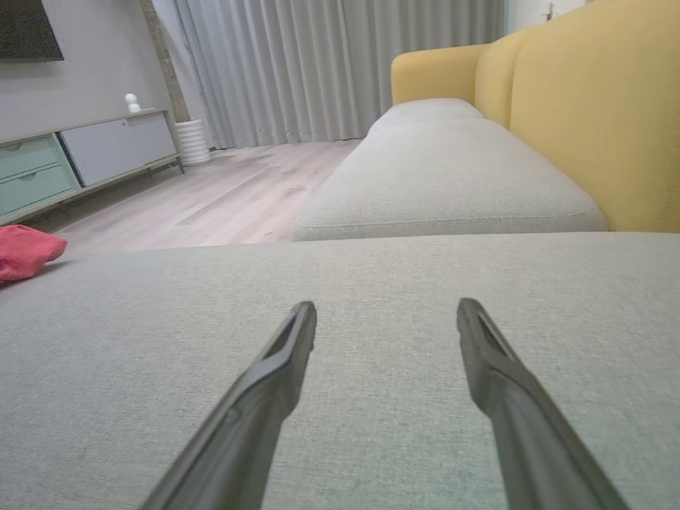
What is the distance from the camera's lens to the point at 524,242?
369mm

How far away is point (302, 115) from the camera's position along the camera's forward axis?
377.6 centimetres

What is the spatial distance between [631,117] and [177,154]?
10.309 ft

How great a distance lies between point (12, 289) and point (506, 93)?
1653mm

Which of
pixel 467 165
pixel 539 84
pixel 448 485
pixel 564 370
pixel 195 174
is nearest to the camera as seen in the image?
pixel 448 485

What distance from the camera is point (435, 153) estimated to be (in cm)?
85.7

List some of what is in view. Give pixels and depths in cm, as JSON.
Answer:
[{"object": "TV cabinet", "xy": [33, 171], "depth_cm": 199.2}, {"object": "yellow backrest", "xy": [671, 127], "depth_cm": 42.6}]

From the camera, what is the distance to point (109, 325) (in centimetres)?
32.3

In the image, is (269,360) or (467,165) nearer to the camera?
(269,360)

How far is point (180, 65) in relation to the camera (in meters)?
3.624

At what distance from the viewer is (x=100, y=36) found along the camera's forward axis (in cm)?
275.9

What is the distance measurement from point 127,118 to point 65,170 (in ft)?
2.029

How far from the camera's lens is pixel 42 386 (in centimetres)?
26.4

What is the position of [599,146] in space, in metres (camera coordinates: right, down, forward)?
(0.478, -0.202, 0.603)

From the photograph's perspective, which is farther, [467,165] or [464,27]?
[464,27]

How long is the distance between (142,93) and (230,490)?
3.666 meters

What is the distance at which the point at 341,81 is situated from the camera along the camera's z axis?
3527mm

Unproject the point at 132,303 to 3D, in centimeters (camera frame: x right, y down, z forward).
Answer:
(-19.7, 4.7, 35.4)
